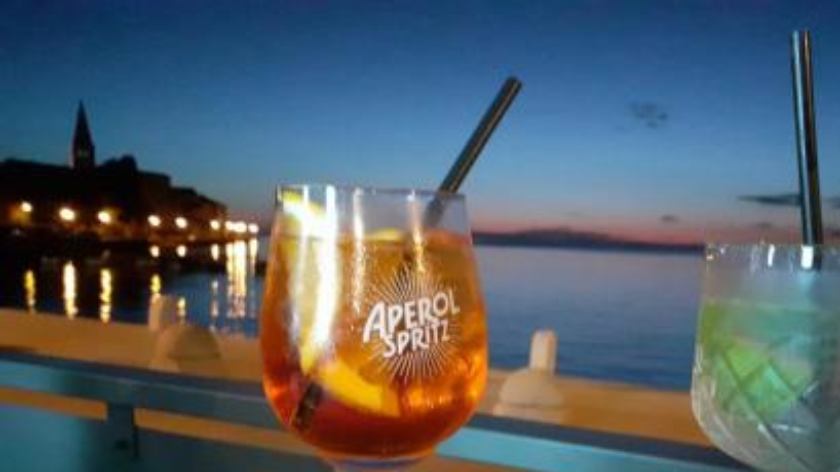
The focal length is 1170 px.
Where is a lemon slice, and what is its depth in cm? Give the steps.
Pixel: (356, 388)
Endpoints: (319, 368), (397, 411)
Apparent size = √((397 − 319)² + (411 − 368)²) = 89 px
Actual size ≈ 3.3 cm
Distance = focal length × actual size ÷ apparent size = 1170 × 3.3 ÷ 89 = 43.4 cm
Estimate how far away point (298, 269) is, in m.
0.439
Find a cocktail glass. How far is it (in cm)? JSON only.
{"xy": [372, 407], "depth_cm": 43.7}
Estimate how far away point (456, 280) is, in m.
0.453
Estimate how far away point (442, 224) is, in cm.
45.2
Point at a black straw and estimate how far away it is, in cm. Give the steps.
Pixel: (806, 136)
Endpoints: (799, 31), (814, 243)
Apparent size = √((814 − 799)² + (243 − 31)²) = 213 px
Actual size ≈ 8.7 cm
Distance = focal length × actual size ÷ apparent size = 1170 × 8.7 ÷ 213 = 47.8 cm
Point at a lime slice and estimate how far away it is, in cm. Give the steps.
Pixel: (760, 356)
Endpoints: (703, 358), (828, 345)
Apparent size = √((828 − 703)² + (358 − 345)²) = 126 px
Actual size ≈ 4.8 cm
Distance = focal length × actual size ÷ apparent size = 1170 × 4.8 ÷ 126 = 44.6 cm
